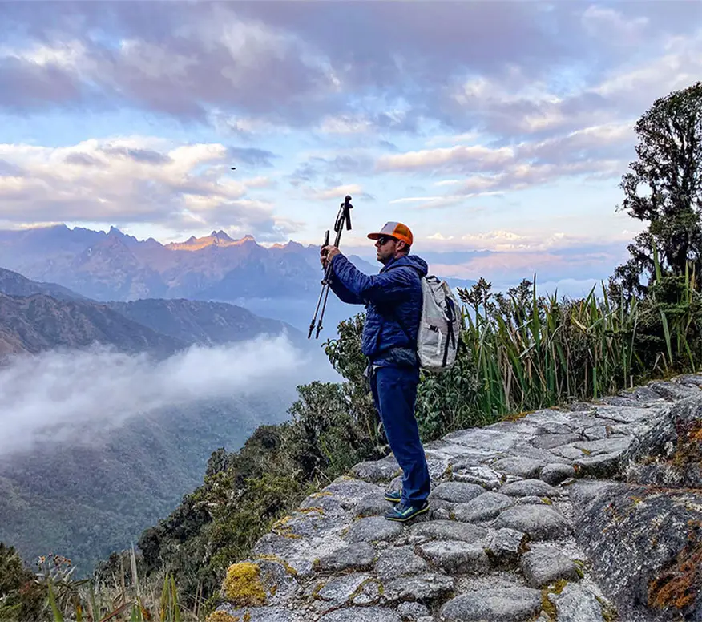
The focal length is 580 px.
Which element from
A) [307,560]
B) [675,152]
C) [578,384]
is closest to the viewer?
[307,560]

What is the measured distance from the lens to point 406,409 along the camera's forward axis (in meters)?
3.67

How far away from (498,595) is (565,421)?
140 inches

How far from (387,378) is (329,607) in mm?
1369

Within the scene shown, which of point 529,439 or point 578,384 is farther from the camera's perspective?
point 578,384

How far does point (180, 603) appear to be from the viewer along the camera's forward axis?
12.3 feet

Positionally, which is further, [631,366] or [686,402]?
[631,366]

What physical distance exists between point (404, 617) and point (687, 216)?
17.4 metres

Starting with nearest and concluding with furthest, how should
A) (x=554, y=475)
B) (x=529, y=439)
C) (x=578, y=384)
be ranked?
(x=554, y=475) < (x=529, y=439) < (x=578, y=384)

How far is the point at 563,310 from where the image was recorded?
23.9 ft

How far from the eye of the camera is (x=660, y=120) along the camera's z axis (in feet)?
61.1

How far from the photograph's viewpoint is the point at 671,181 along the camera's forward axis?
1878 centimetres

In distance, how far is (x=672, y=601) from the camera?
2.07m

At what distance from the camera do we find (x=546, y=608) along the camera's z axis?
2.42 metres

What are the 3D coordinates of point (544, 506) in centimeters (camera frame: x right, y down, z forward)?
(114, 114, 340)

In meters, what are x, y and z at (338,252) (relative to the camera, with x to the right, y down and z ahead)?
(-0.08, -0.37, 3.73)

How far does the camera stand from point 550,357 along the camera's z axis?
22.7ft

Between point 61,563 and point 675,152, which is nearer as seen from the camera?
point 61,563

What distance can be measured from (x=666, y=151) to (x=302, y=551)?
19.8 meters

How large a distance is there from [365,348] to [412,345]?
306mm

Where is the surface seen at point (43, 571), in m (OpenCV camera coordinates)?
(-1.46, 1.24, 2.75)

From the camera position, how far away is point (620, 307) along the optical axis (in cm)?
750

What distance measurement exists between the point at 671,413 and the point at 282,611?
229 cm
